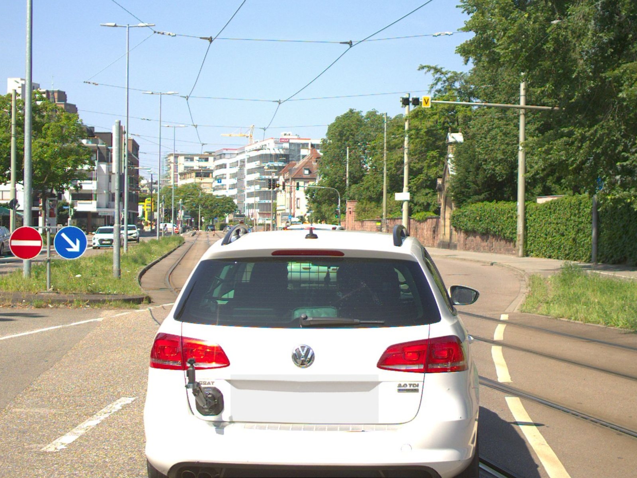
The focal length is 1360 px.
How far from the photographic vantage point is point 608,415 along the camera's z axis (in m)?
10.8

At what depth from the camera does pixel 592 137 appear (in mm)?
38814

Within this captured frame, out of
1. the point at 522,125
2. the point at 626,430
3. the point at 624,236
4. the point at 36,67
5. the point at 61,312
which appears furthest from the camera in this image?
the point at 522,125

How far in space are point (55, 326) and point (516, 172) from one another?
53639mm

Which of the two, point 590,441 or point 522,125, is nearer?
point 590,441

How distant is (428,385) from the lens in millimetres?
6214

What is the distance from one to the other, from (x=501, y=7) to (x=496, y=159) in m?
33.2

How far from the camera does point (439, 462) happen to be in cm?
607

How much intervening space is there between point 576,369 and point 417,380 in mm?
8055

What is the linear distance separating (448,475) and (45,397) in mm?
6113

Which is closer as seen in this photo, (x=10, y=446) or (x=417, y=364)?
(x=417, y=364)

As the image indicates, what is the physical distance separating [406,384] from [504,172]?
6846cm

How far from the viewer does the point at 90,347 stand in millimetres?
16140

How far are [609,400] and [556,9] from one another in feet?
92.1

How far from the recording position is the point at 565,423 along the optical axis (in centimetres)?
1032

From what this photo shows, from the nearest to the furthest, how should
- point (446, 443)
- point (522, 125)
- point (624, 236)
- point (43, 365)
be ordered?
point (446, 443)
point (43, 365)
point (624, 236)
point (522, 125)

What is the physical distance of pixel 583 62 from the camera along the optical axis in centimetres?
3843

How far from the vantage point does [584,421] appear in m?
10.2

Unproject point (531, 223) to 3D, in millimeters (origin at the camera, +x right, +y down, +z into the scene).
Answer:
(9204, -652, 58964)

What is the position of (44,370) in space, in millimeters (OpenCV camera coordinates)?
(-2645, 1262, 13162)

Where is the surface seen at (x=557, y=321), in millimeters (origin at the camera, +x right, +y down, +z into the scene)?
(3734, 1279, 21380)

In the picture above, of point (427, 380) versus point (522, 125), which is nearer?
point (427, 380)

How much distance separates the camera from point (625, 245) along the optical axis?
47.5 meters
